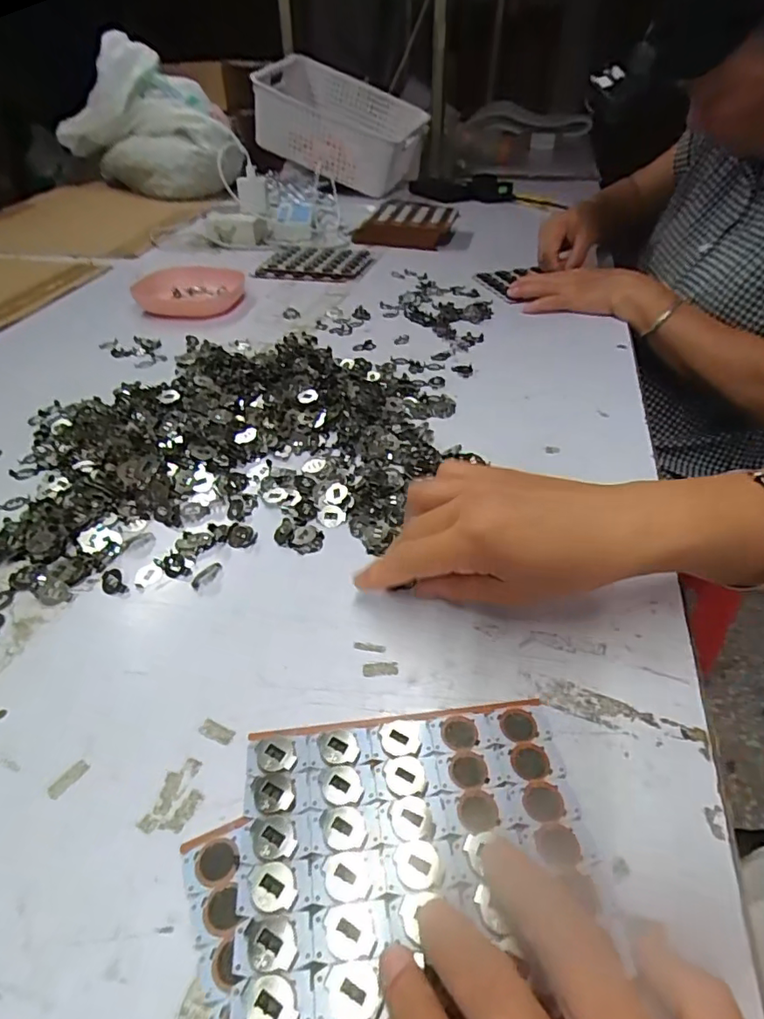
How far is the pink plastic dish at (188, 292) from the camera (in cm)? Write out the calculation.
Edge pixels: (130, 292), (245, 292)
Real span ≈ 15.4 cm
Span in pixels = 245 - 130 = 115 px
Focal length ≈ 540 px
Distance from the camera = focal length × real span / span in pixels = 540 × 15.4 / 115 = 72.3 cm
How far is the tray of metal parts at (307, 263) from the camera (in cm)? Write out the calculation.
Edge pixels: (261, 264), (372, 264)
Real span ≈ 17.6 cm
Span in pixels = 372 - 261 = 111 px
Distance from the camera = focal length × real span / span in pixels = 540 × 17.6 / 111 = 85.6 cm
